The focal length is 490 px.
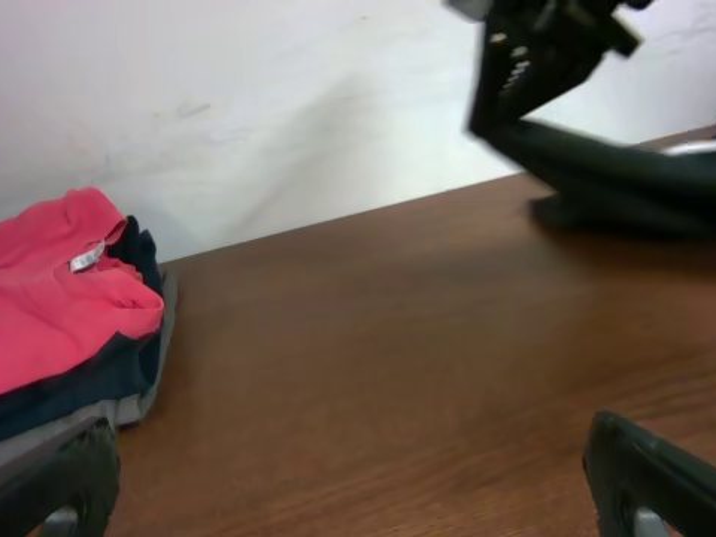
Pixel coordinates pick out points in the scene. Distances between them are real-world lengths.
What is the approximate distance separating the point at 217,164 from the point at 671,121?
2.046 feet

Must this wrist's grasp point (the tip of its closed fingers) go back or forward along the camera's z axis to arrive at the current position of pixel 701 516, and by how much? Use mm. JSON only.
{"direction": "back", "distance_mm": 30}

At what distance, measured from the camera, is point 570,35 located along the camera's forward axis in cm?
27.5

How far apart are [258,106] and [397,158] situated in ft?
0.598

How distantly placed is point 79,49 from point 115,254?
218 millimetres

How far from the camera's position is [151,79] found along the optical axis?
0.521 m

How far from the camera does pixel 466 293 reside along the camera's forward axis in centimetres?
44.1

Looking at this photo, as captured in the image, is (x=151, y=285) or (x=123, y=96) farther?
(x=123, y=96)

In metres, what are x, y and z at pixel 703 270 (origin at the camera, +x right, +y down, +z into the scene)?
(0.293, 0.002, 0.408)

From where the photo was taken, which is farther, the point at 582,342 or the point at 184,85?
the point at 184,85

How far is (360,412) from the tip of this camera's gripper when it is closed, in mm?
251

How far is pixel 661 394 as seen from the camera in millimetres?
307

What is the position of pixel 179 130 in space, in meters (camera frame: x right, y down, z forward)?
(-0.204, -0.158, 0.551)

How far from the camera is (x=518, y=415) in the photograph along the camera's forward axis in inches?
12.27

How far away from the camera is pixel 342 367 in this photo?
1.251 feet

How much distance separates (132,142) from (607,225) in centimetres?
52.5

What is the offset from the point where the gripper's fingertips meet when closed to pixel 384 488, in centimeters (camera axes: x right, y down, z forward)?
(1.7, 9.4, 18.6)

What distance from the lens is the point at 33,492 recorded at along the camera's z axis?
0.232ft

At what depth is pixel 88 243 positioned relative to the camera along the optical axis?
0.459m

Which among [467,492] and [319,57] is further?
[319,57]

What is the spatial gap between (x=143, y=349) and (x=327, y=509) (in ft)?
0.637

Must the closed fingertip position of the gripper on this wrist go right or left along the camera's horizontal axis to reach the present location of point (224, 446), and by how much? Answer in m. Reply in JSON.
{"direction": "left", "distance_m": 0.090}

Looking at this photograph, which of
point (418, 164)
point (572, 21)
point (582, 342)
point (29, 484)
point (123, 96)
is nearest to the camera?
point (29, 484)

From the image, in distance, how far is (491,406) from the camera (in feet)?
1.055

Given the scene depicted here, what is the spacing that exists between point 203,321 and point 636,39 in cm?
42.1

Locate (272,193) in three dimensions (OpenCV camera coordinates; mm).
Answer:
(-107, -94, 607)

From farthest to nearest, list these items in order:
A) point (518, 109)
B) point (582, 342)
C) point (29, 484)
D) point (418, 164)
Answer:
point (418, 164) → point (582, 342) → point (518, 109) → point (29, 484)
